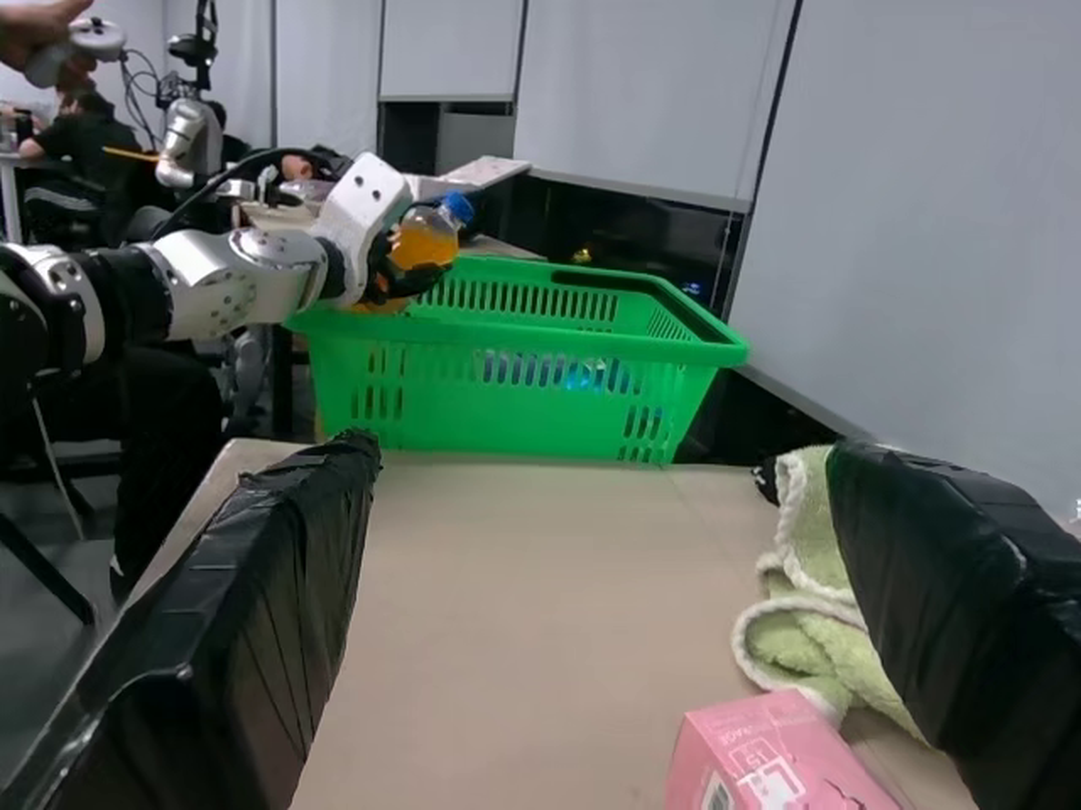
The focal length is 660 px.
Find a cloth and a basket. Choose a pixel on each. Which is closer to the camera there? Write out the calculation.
Cloth: pixel (801, 640), depth ≈ 34.7 cm
Basket: pixel (524, 358), depth ≈ 56.6 cm
Depths: 34.7 < 56.6
Answer: cloth
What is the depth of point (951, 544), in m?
0.070
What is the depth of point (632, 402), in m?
0.595
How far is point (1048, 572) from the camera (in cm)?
6.0
